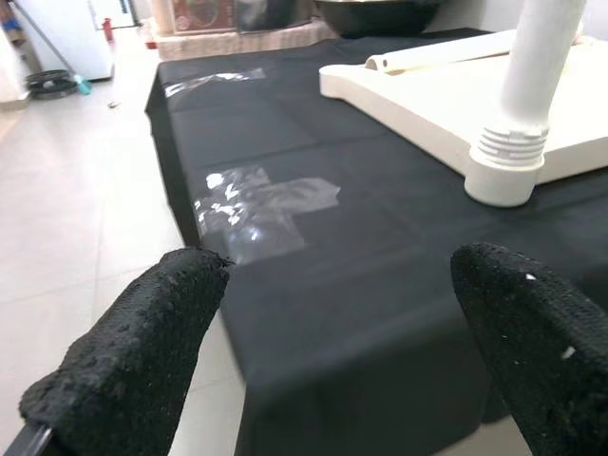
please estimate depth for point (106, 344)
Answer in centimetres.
I'd estimate 6.0 centimetres.
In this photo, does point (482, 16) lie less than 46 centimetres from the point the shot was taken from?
no
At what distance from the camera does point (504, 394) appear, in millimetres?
Roughly 79 millimetres from the viewpoint.
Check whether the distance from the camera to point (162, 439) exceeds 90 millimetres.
no
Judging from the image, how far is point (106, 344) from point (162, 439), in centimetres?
2.3 centimetres or so.
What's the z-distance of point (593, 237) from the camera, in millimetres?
Depth: 285 millimetres.
